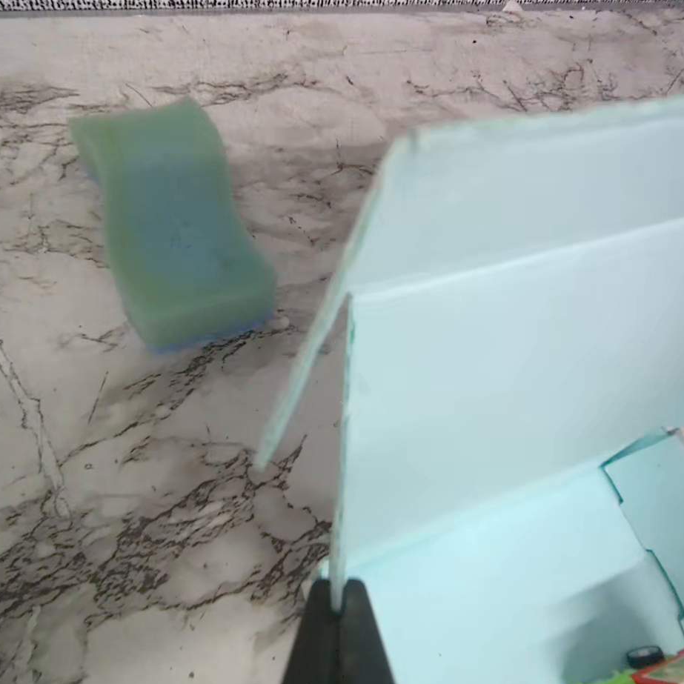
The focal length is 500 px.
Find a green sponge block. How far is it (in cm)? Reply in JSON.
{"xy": [196, 281], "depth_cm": 20.2}
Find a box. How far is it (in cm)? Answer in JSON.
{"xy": [611, 274], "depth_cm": 10.8}
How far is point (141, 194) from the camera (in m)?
0.216
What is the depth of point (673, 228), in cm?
10.4
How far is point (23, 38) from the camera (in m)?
0.291
